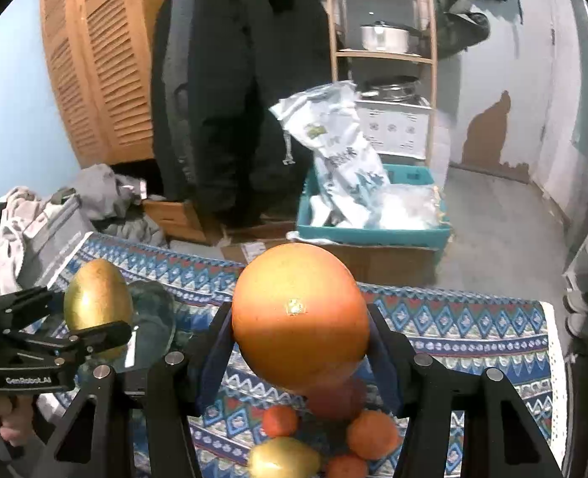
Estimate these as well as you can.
<question>What depth does the camera see the patterned cloth at (478,342) at?
Options: 0.296 metres | 0.423 metres</question>
<answer>0.296 metres</answer>
<question>I'd like the distance from the camera to point (257,188).
Options: 0.746 metres | 2.306 metres | 1.312 metres | 4.055 metres</question>
<answer>0.746 metres</answer>
<question>depth check: point (254,71) vs the orange at (299,317), which is farther
Options: point (254,71) | the orange at (299,317)</question>
<answer>point (254,71)</answer>
<question>Can you tell how far point (269,55) is from the camera?
Options: 0.509 metres | 1.032 metres</question>
<answer>0.509 metres</answer>
